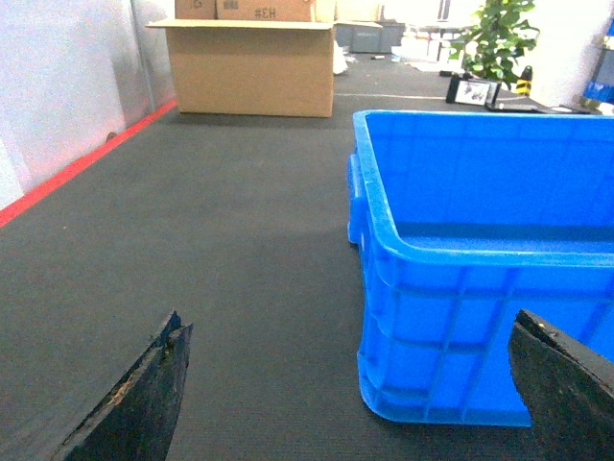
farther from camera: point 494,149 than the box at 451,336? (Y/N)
Y
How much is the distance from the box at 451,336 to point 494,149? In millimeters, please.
About 343 millimeters
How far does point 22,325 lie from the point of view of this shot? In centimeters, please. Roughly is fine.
About 40 centimeters
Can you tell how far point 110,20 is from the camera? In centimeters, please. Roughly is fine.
About 92 centimeters
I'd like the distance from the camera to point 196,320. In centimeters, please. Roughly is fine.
About 41 centimeters
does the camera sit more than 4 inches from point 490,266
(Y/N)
Y
